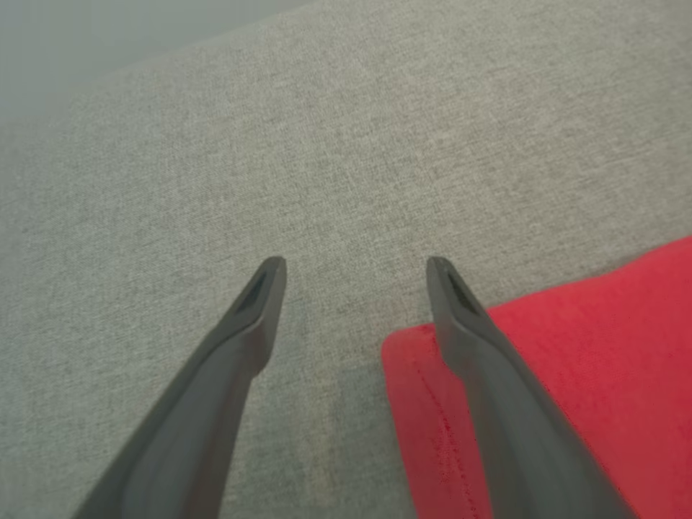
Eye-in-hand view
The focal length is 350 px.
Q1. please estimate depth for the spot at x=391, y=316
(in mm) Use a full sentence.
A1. The distance between the camera and the spot at x=391, y=316 comes out to 127 millimetres.

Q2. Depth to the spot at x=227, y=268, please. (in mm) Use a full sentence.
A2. As far as I can tell, the spot at x=227, y=268 is 144 millimetres from the camera.

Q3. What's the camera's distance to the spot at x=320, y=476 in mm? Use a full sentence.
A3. In this image, the depth of the spot at x=320, y=476 is roughly 115 millimetres.

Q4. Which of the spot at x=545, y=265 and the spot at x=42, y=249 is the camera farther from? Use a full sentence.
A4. Comparing the spot at x=545, y=265 with the spot at x=42, y=249, the object at greater depth is the spot at x=42, y=249.

